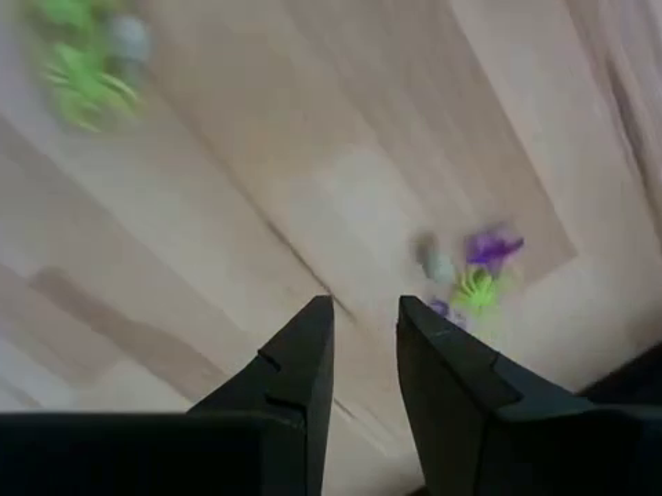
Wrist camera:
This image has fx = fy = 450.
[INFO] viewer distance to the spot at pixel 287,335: 0.08 meters
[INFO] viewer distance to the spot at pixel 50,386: 0.19 meters
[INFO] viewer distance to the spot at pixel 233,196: 0.16 meters
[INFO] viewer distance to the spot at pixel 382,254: 0.18 meters
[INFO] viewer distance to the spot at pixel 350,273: 0.18 meters
